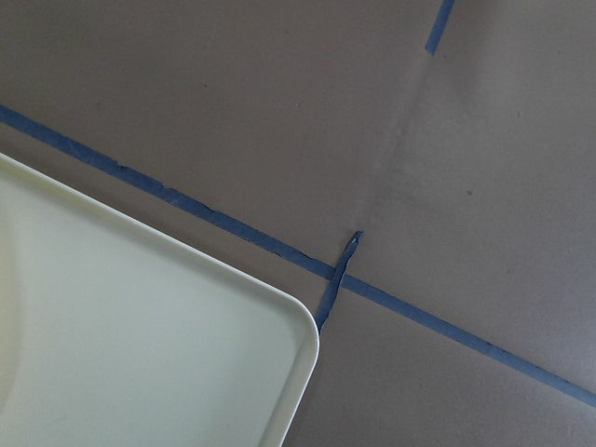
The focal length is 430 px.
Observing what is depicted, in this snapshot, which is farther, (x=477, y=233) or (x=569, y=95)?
(x=569, y=95)

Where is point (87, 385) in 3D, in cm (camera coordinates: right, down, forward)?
(-12.6, 9.5, 25.7)

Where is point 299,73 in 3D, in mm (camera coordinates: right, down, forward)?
(1, -115, 327)

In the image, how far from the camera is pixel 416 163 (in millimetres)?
344

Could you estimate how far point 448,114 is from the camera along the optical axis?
1.178ft

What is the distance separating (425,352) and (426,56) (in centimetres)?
23.9

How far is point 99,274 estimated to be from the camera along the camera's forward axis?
26.7 centimetres

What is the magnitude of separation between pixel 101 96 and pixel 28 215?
8.9 centimetres

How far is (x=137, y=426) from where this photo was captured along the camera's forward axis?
26.2cm

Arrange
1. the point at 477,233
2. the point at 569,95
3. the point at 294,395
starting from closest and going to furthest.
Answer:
1. the point at 294,395
2. the point at 477,233
3. the point at 569,95

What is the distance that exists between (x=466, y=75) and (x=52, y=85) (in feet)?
1.040

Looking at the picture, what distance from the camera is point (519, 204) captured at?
0.367 meters

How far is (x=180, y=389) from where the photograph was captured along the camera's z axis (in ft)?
0.889

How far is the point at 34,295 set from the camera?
256 mm

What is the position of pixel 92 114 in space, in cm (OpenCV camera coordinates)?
(-13.4, -7.3, 28.2)

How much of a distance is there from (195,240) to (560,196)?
31.5 cm

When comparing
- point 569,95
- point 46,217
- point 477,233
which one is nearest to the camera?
point 46,217

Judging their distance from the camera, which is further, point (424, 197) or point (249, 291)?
point (424, 197)

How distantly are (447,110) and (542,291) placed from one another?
17.1 cm

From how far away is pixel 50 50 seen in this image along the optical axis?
11.02 inches

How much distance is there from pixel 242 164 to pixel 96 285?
123 millimetres

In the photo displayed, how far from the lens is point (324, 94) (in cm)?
33.0

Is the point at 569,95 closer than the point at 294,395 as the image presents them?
No
